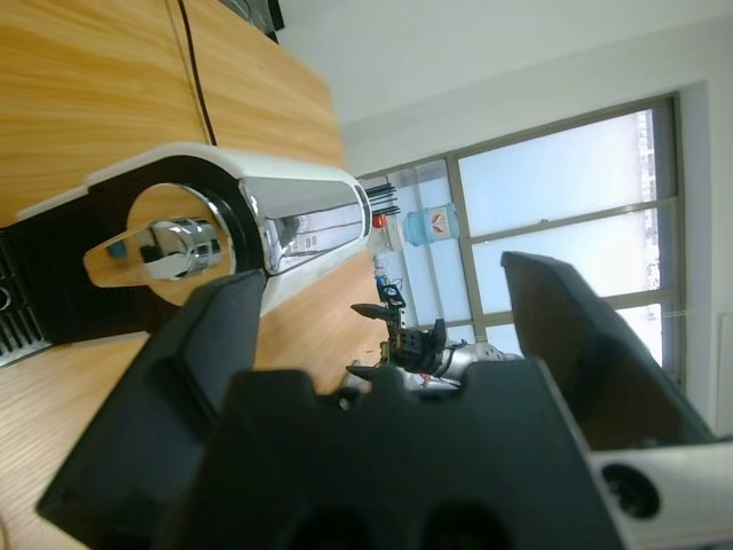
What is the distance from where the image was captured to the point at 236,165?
167 millimetres

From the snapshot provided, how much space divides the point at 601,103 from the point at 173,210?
7.597 feet

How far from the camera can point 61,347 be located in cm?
25.8

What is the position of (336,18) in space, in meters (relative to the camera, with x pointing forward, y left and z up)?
(2.149, 0.241, 1.769)

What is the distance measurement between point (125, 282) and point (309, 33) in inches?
105.98

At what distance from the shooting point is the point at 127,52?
35.1cm

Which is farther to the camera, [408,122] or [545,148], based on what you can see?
[408,122]

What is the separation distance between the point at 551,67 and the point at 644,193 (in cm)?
87.4

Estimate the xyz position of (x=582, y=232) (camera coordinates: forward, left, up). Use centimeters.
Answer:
(204.6, -125.6, 39.2)

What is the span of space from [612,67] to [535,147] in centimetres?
50.4

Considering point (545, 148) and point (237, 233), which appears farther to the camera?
point (545, 148)

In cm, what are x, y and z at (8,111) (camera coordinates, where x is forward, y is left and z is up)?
(24.2, 27.6, 14.0)

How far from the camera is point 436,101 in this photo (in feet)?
6.831

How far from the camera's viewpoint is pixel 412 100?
2.122 metres

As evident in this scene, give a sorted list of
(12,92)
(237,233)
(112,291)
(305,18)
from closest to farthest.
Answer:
(237,233)
(112,291)
(12,92)
(305,18)

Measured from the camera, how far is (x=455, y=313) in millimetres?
2398

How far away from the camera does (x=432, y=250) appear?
2350 mm

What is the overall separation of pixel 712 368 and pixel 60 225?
8.591 ft

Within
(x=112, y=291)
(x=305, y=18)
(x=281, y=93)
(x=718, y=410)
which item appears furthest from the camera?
(x=305, y=18)

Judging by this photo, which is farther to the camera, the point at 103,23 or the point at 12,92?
the point at 103,23

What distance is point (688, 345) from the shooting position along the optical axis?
1975mm

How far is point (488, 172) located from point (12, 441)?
2327mm

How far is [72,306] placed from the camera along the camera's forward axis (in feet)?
0.724
